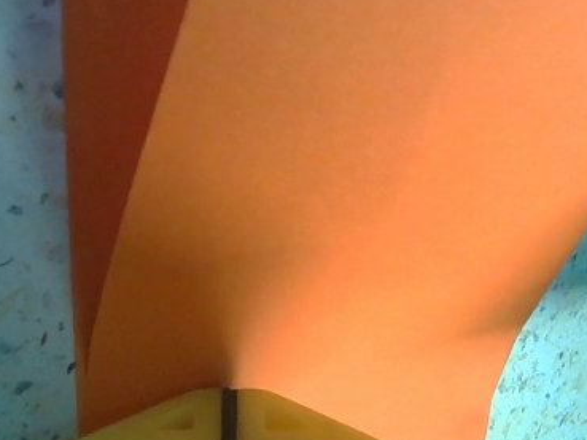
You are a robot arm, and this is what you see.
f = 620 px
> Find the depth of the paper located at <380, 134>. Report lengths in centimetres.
About 9.1 centimetres.
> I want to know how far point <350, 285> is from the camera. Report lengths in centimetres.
Roughly 10.1 centimetres from the viewpoint.
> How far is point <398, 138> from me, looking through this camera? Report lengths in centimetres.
Approximately 9.4 centimetres.
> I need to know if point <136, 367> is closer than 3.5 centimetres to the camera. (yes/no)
no
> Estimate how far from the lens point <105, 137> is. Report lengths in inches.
Roughly 2.6 inches.
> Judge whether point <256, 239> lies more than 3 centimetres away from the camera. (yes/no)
yes
